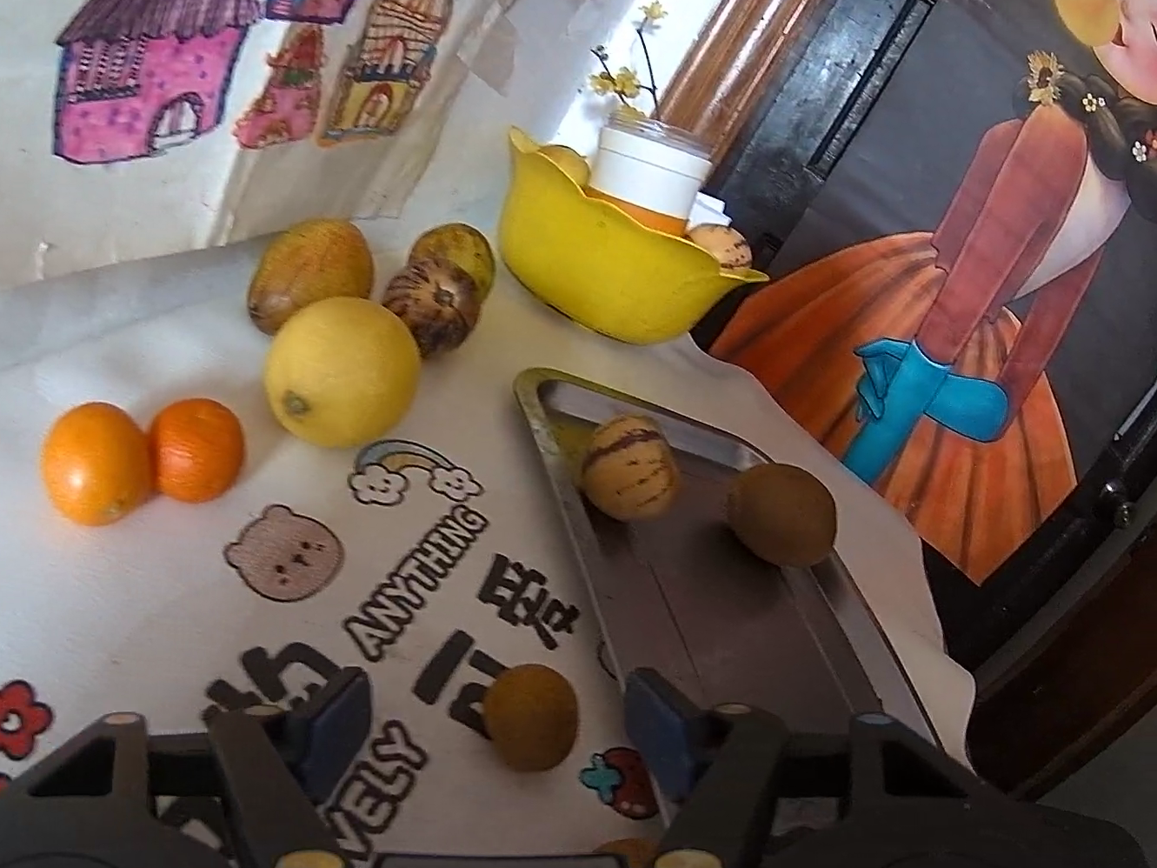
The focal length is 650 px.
Imagine the robot picked up the metal tray at [794, 644] and placed it at the painted figure poster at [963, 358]. Would it have moved the object closer to the camera or farther from the camera?
A. closer B. farther
B. farther
Choose farther or closer: relative to the camera, which way must the painted figure poster move to reach the yellow lemon-like fruit at [345, 362]?
A. farther B. closer
B. closer
Is the striped round fruit at [630, 480] under 2.3 cm wide?
A. Yes B. No
B. No
The kiwi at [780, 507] is fixed. To meet it, should the painted figure poster go farther from the camera or closer to the camera? Choose one of those two.
A. farther B. closer
B. closer
To end up at the painted figure poster, does the striped round fruit at [630, 480] have to move farther from the camera or closer to it?
A. closer B. farther
B. farther
quick one: does the yellow lemon-like fruit at [345, 362] move right or left to get to the painted figure poster?
A. right B. left
A. right
